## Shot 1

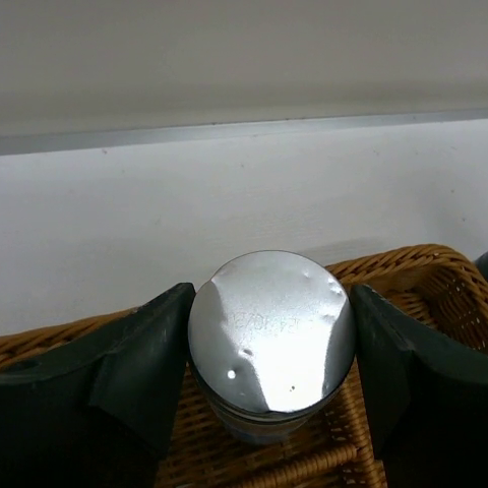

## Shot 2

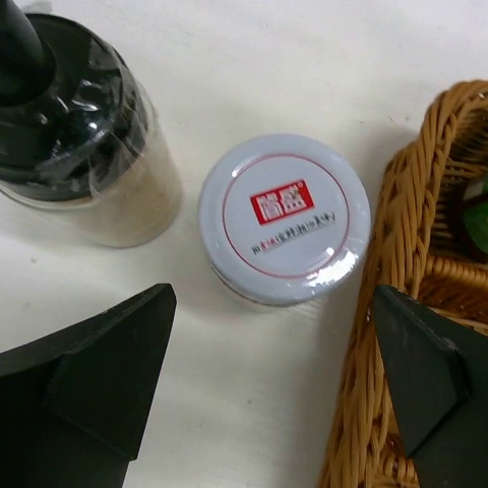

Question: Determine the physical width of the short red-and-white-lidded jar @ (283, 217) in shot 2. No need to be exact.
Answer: ~6cm.

